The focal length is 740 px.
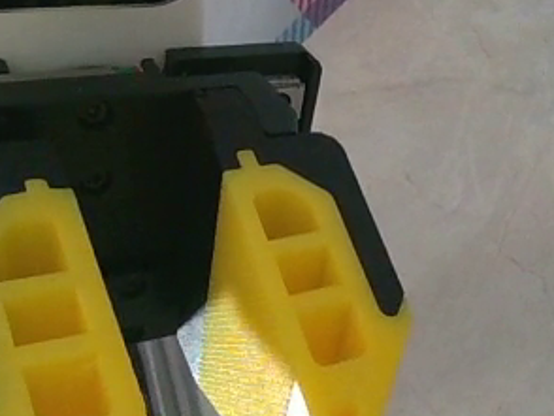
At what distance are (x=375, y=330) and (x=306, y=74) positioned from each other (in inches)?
2.82

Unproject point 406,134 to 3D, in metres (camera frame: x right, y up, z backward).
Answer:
(0.091, 0.051, -0.527)

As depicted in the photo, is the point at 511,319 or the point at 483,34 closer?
the point at 511,319

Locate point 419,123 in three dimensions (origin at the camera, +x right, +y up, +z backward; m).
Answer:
(0.100, 0.059, -0.525)

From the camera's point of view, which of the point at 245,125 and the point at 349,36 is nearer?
the point at 245,125

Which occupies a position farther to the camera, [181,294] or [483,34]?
[483,34]

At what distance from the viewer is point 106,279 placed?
0.529 feet

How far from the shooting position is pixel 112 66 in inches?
6.00

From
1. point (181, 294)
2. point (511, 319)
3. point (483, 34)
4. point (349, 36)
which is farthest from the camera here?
point (349, 36)

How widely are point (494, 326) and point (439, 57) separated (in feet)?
0.75

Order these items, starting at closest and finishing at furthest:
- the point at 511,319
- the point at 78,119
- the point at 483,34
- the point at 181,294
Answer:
the point at 78,119, the point at 181,294, the point at 511,319, the point at 483,34

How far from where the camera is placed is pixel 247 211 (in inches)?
5.16

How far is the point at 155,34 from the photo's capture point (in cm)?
14.9

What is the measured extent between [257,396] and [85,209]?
0.168ft

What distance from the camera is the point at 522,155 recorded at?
0.45 metres

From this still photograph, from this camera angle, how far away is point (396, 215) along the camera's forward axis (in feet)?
1.61

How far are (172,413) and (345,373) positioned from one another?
16.35 inches

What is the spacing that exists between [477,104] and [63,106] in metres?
0.40

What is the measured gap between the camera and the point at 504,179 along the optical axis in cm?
44.8

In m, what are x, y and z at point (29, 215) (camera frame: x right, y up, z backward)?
(-0.040, -0.001, -0.118)

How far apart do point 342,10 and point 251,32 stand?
109 millimetres

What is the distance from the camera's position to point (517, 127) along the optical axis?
46.3 centimetres

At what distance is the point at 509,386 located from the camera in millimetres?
374
